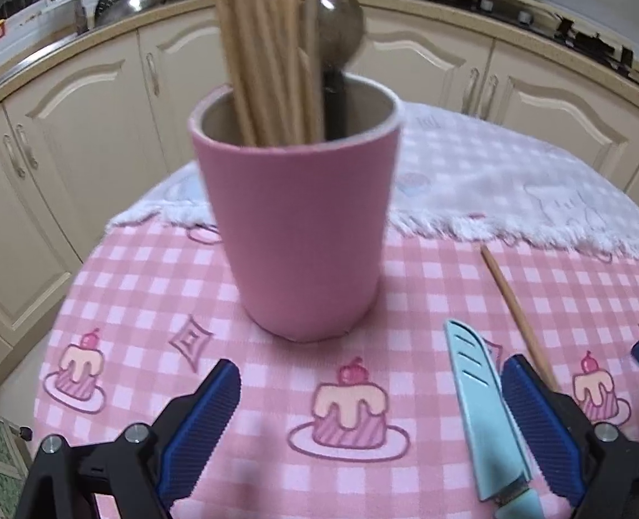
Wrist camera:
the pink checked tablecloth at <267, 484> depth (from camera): 13 cm
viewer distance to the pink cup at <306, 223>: 11 cm
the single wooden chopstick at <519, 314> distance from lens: 18 cm
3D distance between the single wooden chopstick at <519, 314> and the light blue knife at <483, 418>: 7 cm
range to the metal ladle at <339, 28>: 13 cm
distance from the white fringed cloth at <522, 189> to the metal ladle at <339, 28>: 21 cm
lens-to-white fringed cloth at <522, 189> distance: 26 cm
